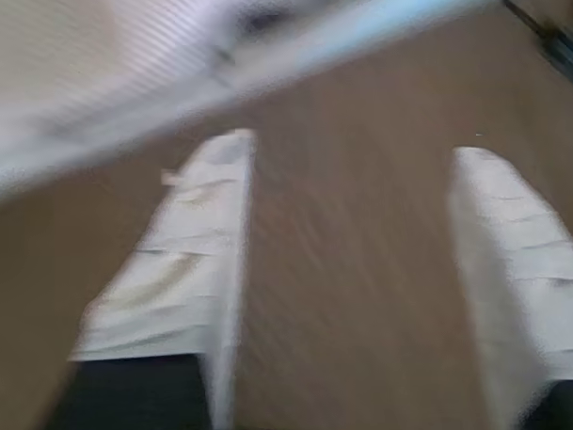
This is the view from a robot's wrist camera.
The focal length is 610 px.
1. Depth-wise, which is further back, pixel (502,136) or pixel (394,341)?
Pixel (502,136).
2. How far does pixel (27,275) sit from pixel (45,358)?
10.6 centimeters.
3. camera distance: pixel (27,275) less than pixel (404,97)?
Yes.
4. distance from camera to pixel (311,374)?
105.0 centimeters.
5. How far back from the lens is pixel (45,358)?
77.9 centimeters.
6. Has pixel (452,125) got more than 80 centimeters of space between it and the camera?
Yes.
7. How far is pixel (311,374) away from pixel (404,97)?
64.4 centimeters.
